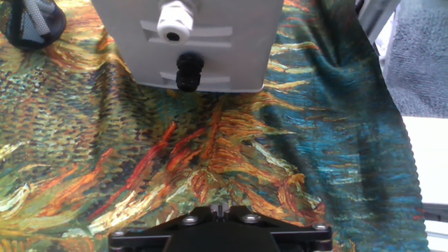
[request] Ranking the black knob seen at (189, 70) and the white knob seen at (175, 20) by distance from the camera, which comes out farther?
[reply] The black knob
